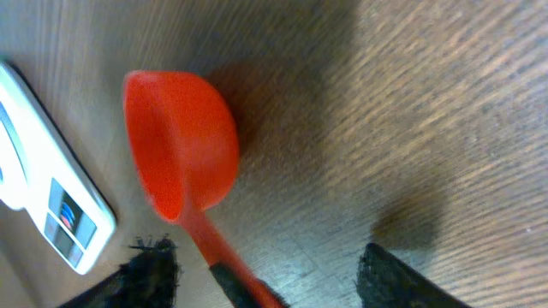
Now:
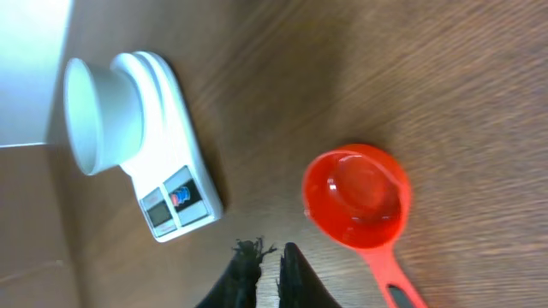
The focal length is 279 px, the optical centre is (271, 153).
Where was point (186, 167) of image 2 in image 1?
[53, 179]
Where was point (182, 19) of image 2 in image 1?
out of view
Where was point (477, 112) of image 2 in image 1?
out of view
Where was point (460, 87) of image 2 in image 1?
out of view
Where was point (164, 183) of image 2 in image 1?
[49, 206]
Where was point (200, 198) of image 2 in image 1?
[82, 211]
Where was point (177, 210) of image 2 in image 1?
[73, 231]
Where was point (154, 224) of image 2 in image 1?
[66, 255]
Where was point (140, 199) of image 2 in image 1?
[43, 232]
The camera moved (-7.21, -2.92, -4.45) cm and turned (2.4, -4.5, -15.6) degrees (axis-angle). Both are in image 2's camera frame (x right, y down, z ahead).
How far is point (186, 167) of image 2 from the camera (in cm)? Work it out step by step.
In image 1: (53, 179)
Lens distortion: small
With the camera's turn undone = (53, 179) rotated by (-2.4, 4.5, 15.6) degrees = (85, 135)
Parallax in x = 85 - 186 = -101 px
Pixels from centre = 85 - 271 = -186 px
Depth = (focal length × move right - pixels from centre × move ahead) / parallax = (279 × (-7.21) - (-186) × (-4.45)) / (-101) = (-2011.59 - 827.7) / (-101) = -2839.29 / (-101) = 28.1 cm
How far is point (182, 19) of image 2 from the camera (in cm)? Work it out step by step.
In image 1: out of view, so can't triangulate
Depth by eye ≈ 29.1 cm
